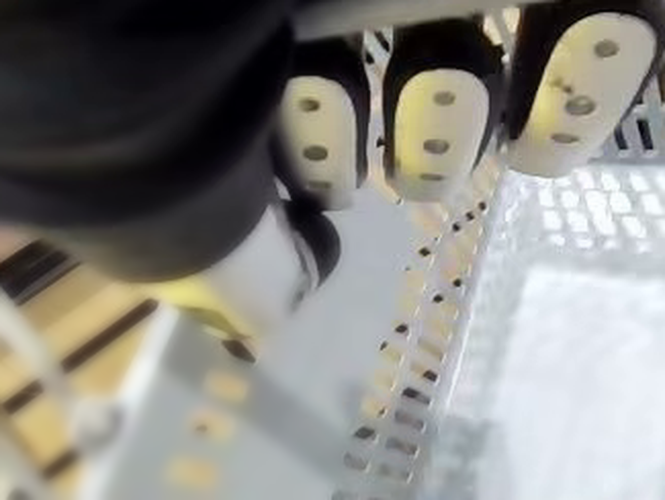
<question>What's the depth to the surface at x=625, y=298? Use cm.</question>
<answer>about 33 centimeters</answer>
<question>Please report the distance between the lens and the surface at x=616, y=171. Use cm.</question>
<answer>about 35 centimeters</answer>
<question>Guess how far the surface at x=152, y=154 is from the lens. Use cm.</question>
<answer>about 7 centimeters</answer>
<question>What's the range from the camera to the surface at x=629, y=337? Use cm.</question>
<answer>about 32 centimeters</answer>
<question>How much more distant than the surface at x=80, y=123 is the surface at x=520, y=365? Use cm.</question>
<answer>about 27 centimeters</answer>
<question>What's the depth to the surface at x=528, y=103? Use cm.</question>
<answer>about 10 centimeters</answer>
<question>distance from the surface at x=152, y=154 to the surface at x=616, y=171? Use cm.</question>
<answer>about 34 centimeters</answer>
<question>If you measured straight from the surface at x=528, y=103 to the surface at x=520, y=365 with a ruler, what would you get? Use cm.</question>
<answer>about 26 centimeters</answer>
